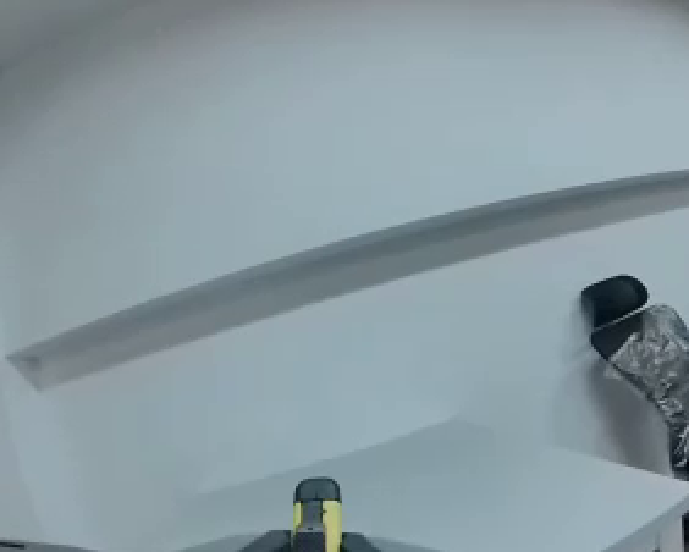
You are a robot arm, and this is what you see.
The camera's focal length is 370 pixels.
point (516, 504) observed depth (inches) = 19.7
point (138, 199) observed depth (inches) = 51.1
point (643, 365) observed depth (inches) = 43.7
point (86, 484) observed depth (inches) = 44.3
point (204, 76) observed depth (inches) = 57.6
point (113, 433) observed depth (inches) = 46.9
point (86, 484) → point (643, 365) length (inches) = 86.5
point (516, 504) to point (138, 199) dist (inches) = 58.6
